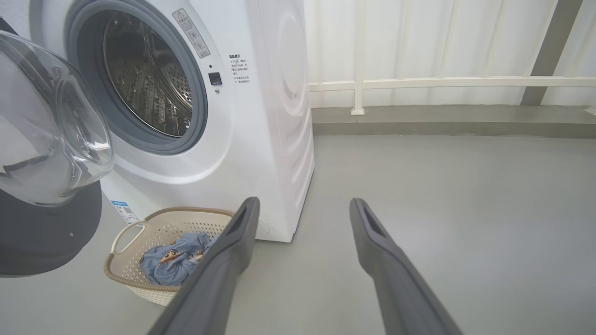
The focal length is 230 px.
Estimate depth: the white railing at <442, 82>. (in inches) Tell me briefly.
In camera coordinates, the white railing at <442, 82> has a depth of 44.7 inches.
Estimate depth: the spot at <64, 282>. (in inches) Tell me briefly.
In camera coordinates, the spot at <64, 282> has a depth of 26.0 inches.
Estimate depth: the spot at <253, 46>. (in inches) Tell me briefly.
In camera coordinates, the spot at <253, 46> has a depth of 15.0 inches.
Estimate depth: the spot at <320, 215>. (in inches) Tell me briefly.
In camera coordinates, the spot at <320, 215> has a depth of 30.5 inches.
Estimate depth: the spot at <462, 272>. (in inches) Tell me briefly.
In camera coordinates, the spot at <462, 272> has a depth of 21.7 inches.
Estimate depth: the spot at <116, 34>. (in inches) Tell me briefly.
In camera coordinates, the spot at <116, 34> has a depth of 22.0 inches.
